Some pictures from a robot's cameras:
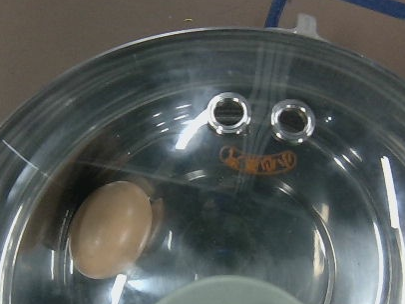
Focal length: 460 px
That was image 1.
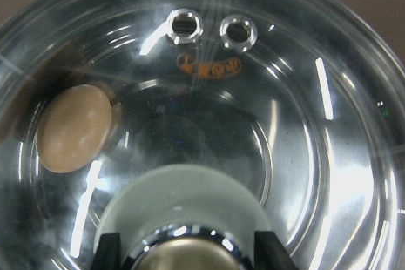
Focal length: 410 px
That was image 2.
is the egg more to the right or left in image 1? Left
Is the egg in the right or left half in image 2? Left
